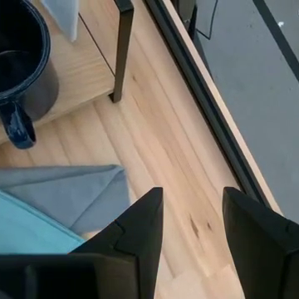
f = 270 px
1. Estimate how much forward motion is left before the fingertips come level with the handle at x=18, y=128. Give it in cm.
approximately 12.0 cm
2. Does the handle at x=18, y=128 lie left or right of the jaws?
left
